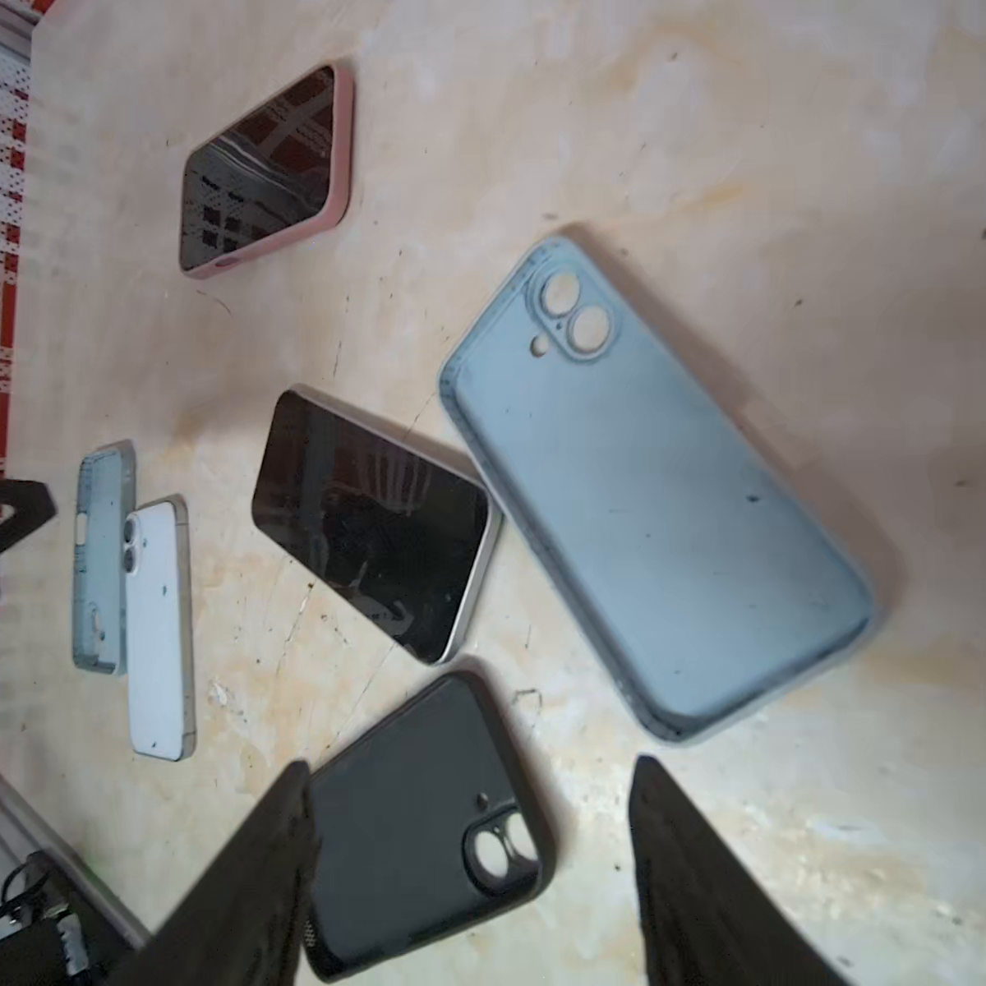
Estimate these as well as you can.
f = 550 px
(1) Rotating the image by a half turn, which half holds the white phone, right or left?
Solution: right
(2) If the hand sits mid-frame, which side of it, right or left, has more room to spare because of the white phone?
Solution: right
